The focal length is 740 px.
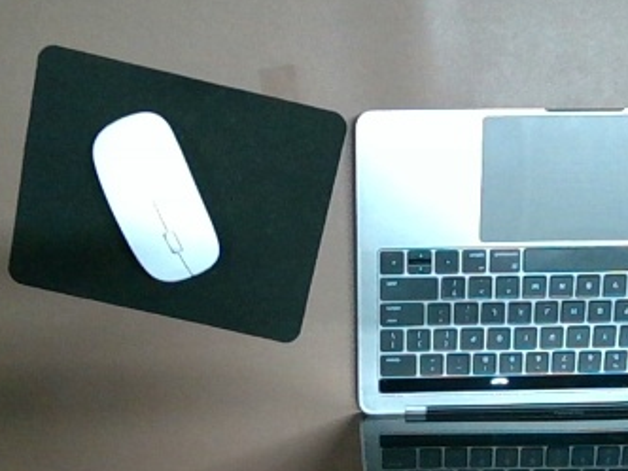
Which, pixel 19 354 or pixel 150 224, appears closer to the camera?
pixel 150 224

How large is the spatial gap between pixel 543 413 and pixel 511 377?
0.038 m

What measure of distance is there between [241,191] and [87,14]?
14.8 centimetres

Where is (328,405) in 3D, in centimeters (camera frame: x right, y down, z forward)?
(1.0, 12.3, 51.9)

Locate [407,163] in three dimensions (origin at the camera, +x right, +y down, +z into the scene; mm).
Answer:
(62, -47, 493)

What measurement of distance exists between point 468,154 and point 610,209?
105mm

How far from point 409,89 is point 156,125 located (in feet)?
0.546

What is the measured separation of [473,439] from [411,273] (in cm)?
12.0

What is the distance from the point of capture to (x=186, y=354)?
516 millimetres

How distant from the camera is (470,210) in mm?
495

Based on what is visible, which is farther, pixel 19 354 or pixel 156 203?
pixel 19 354

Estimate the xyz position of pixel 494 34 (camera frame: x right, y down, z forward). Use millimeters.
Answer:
(117, -129, 487)

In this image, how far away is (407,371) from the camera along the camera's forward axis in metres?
0.510

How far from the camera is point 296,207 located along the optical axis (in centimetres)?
50.1

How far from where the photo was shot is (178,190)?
0.486 meters

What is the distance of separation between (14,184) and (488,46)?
32.7cm

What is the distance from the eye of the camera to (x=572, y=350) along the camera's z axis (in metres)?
0.507

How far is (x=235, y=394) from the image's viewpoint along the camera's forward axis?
51.9 centimetres

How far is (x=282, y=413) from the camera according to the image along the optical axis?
0.520m

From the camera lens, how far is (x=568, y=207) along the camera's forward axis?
49.4 centimetres
